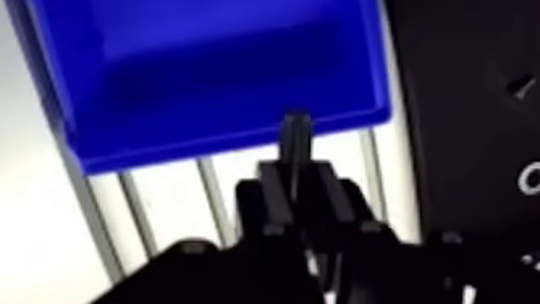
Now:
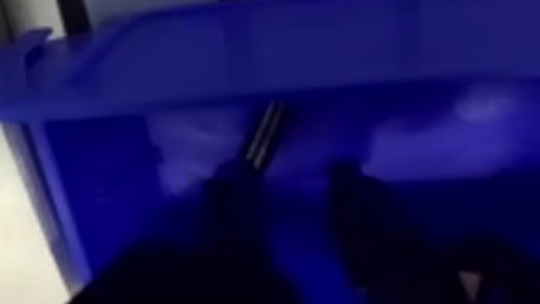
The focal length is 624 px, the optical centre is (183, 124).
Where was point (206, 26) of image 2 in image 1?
out of view
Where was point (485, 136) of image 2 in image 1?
[286, 4]
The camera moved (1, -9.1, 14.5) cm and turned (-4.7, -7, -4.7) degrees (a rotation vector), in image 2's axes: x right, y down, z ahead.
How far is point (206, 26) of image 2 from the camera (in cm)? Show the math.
Match in image 1: out of view, so can't triangulate
Depth ≈ 16.0 cm
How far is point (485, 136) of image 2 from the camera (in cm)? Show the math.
Match in image 1: (286, 4)
Lens distortion: too large to triangulate
Depth ≈ 17.5 cm
